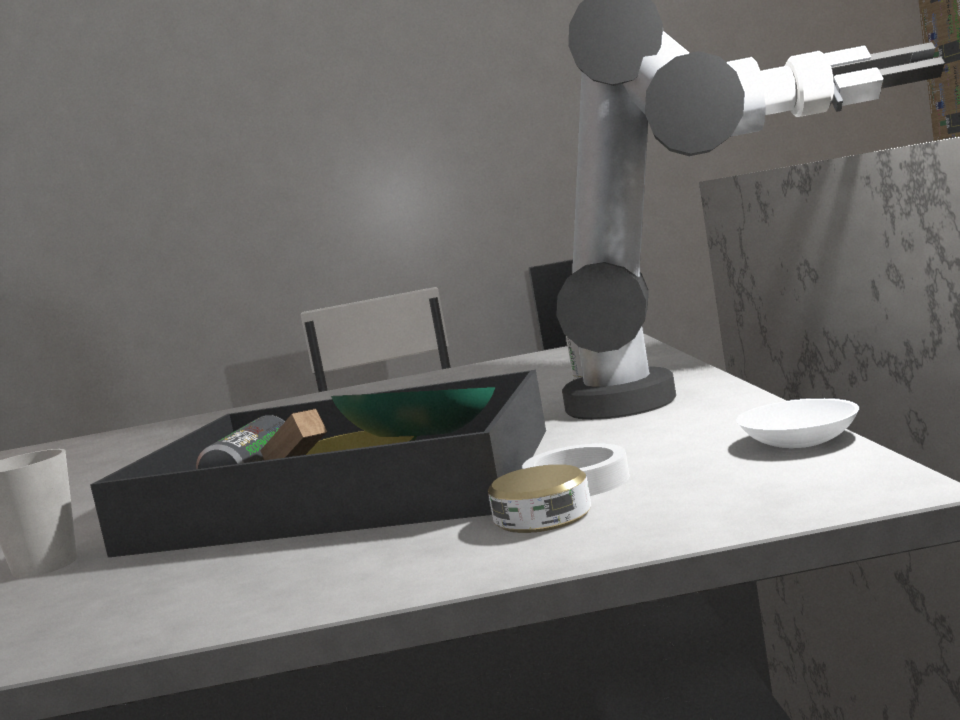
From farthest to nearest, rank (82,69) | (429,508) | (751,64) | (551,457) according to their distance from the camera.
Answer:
1. (82,69)
2. (751,64)
3. (551,457)
4. (429,508)

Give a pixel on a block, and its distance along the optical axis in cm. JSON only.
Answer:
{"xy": [295, 436], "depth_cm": 94.7}

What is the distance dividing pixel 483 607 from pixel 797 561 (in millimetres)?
228

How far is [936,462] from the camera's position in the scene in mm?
1083

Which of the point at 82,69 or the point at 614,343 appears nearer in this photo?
the point at 614,343

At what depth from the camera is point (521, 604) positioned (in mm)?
688

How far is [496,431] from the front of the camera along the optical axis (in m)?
0.882

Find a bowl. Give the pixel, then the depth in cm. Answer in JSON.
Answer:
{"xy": [798, 418], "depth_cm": 96.1}

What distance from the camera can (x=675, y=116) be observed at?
1049 millimetres

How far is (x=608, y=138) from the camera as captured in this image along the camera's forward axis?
112.3cm

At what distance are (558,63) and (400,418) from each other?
11.183ft

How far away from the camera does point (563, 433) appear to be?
112.4 cm

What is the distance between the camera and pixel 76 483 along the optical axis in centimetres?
134.6

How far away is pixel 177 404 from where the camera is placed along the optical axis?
157.27 inches

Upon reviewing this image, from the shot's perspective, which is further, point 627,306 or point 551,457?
point 627,306

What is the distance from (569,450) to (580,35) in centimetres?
47.7

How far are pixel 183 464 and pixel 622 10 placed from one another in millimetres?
709

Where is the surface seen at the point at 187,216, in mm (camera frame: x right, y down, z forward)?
(-1182, -580, 3916)

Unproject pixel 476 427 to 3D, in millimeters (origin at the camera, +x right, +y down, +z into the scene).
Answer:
(-4, 81, 1162)
